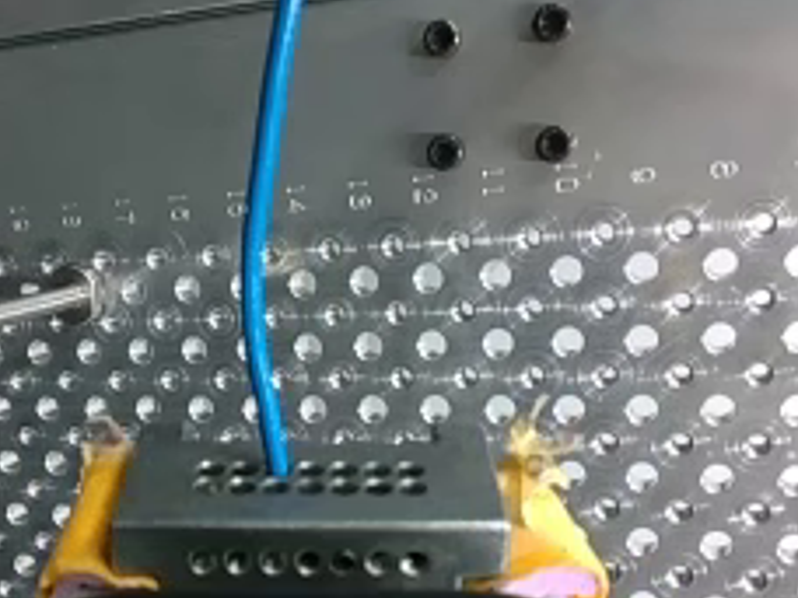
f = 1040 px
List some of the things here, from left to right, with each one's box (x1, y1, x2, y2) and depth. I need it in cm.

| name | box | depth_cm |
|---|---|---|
| black screw | [424, 21, 462, 56] | 29.2 |
| black screw | [427, 133, 466, 171] | 29.8 |
| black screw | [536, 126, 574, 164] | 28.7 |

